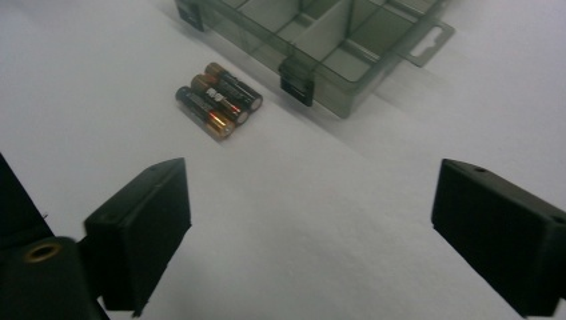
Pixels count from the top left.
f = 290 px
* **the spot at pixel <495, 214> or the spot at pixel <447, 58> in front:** the spot at pixel <495, 214>
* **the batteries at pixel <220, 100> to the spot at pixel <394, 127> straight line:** 121 mm
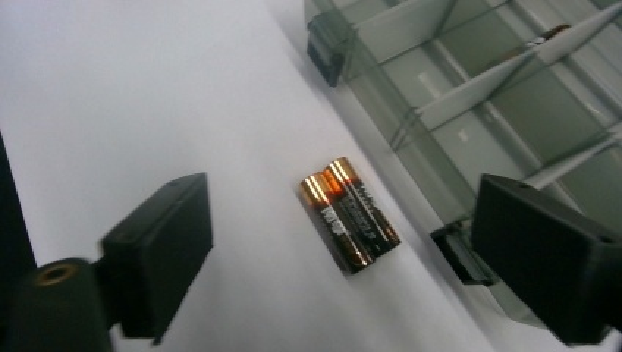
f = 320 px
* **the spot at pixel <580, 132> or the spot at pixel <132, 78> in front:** the spot at pixel <580, 132>
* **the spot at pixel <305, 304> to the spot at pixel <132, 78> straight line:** 158 mm
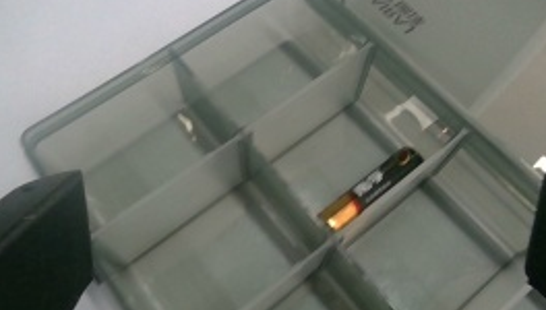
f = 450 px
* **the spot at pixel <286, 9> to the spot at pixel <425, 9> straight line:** 70 mm
